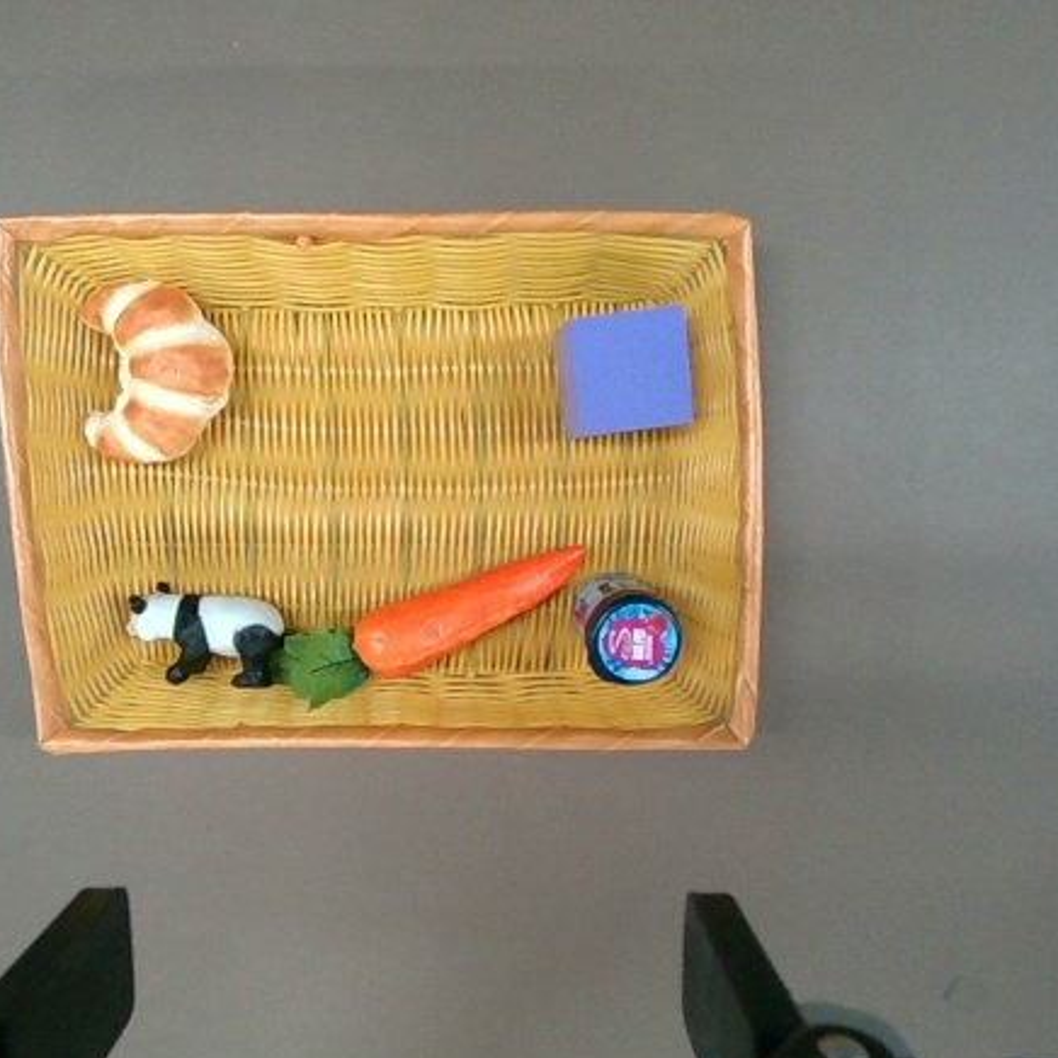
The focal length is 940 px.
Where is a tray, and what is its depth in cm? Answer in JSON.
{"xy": [387, 459], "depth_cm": 55.1}
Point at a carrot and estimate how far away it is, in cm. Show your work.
Position in the image: (401, 636)
Edge pixels: (355, 654), (566, 581)
Size in the image = √((566 − 355)² + (654 − 581)²) = 223 px
Physical size ≈ 12.7 cm
Distance = focal length × physical size / size in the image = 940 × 12.7 / 223 = 53.5 cm
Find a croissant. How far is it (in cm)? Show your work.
Position in the image: (175, 357)
Edge pixels: (154, 283), (161, 463)
Size in the image = √((161 − 154)² + (463 − 283)²) = 180 px
Physical size ≈ 9.5 cm
Distance = focal length × physical size / size in the image = 940 × 9.5 / 180 = 49.6 cm
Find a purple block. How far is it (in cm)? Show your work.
Position in the image: (622, 362)
Edge pixels: (561, 378), (687, 364)
Size in the image = √((687 − 561)² + (378 − 364)²) = 127 px
Physical size ≈ 6.4 cm
Distance = focal length × physical size / size in the image = 940 × 6.4 / 127 = 47.4 cm
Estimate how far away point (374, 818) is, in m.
0.58
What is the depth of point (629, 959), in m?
0.60
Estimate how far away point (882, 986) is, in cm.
59.9
